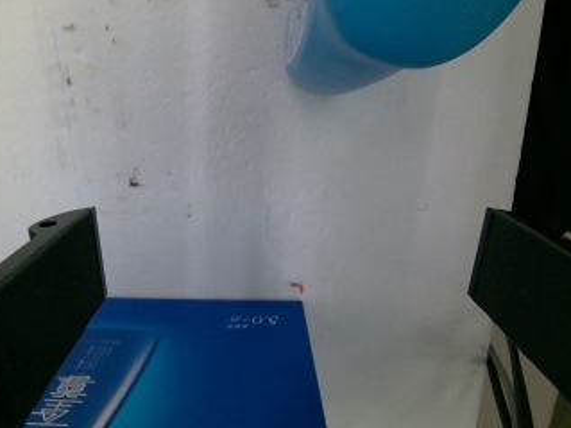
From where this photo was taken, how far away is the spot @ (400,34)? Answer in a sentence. The camera is 9.2 centimetres from the spot @ (400,34).
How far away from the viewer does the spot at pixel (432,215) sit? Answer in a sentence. It's roughly 27.5 centimetres from the lens.
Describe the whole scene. A view between two black gripper fingers shows a white surface with a few dark specks and a small red mark. A dark blue box or booklet with pale printing lies at the lower left, and a rounded lighter blue object is partly in view at the top. Black cables and a dark area can be seen along the right edge.
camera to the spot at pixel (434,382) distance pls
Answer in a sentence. That's 31.1 centimetres.
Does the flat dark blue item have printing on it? Yes, it has pale printed characters on it.
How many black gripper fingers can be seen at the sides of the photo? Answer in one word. Two
